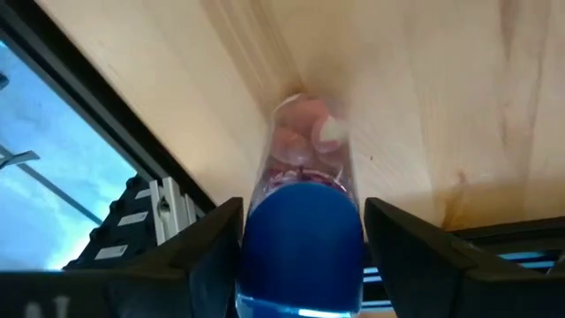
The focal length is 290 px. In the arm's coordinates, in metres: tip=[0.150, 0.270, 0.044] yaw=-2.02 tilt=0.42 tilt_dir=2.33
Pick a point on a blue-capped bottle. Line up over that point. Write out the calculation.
Blue-capped bottle: at (302, 238)
Where the gripper would land: (317, 132)
Error right in the image ≈ -0.002 m
Error up in the image ≈ 0.017 m, ignoring height (the point only appears below the landing spot because of the viewpoint)
Image right, in the arm's axes = (cos(yaw), sin(yaw)) = (cos(-2.02), sin(-2.02)) = (-0.434, -0.901)
Image up, in the arm's axes = (-sin(yaw), cos(yaw)) = (0.901, -0.434)
Move = error right × image right + error up × image up = -0.002 × (-0.434, -0.901) + 0.017 × (0.901, -0.434) = (0.016, -0.006) m
New position = tip + move = (0.150, 0.270) + (0.016, -0.006) = (0.166, 0.264) m
Distance to move = √(0.016² + (-0.006)²) = 0.017 m
Already lined up (within 0.02 m)? 0.017 < 0.02, so yes
